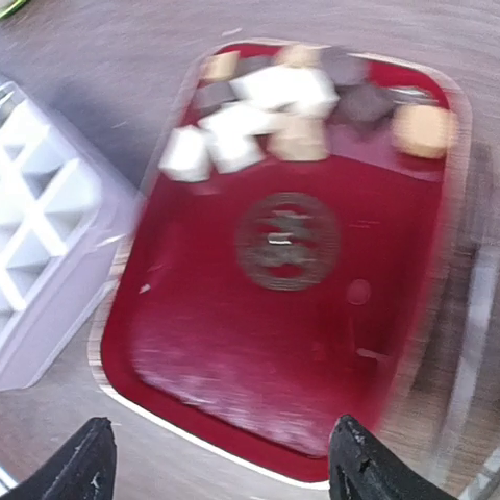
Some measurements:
| camera range to the chocolate at (347, 70) | 6.8 inches |
| the white divided box at (32, 233) camera depth | 7.9 inches |
| TCP vertical move in camera frame for the white divided box at (32, 233) | up |
| finger alignment to the chocolate at (347, 70) | 2.9 inches right, then 4.3 inches up |
| end effector approach offset of the red tray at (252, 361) | 3.3 inches |
| the white divided box at (32, 233) side relative to gripper (left/right) | left |
